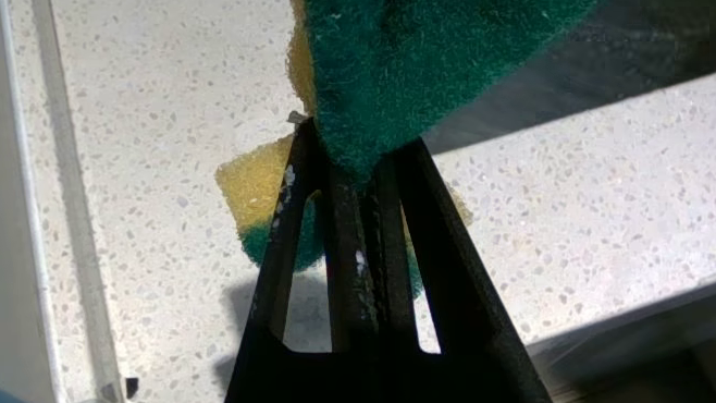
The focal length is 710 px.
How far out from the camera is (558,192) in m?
0.36

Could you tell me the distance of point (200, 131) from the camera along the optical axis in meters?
0.36

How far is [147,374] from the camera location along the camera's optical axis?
0.31 metres

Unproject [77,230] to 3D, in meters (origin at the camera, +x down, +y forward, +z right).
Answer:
(0.013, 0.306, -0.125)

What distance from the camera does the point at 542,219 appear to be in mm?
353

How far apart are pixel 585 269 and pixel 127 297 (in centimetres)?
21.3

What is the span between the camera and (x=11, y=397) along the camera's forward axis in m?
0.21

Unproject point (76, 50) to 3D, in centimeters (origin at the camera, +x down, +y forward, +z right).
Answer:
(-8.4, 37.7, -15.7)

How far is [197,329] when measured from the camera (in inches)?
12.53

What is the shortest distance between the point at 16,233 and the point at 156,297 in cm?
7.8

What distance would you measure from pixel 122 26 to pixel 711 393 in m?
1.04

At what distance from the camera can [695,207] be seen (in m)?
0.36

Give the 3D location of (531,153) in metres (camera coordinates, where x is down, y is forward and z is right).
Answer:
(-0.025, 0.372, 0.088)

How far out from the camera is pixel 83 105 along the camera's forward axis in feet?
1.19

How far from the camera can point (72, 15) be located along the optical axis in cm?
38.7

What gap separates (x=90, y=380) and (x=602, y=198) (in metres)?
0.25

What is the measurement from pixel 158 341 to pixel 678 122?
286mm

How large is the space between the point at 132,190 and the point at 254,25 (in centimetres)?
12.0

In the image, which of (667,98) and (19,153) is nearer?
(19,153)
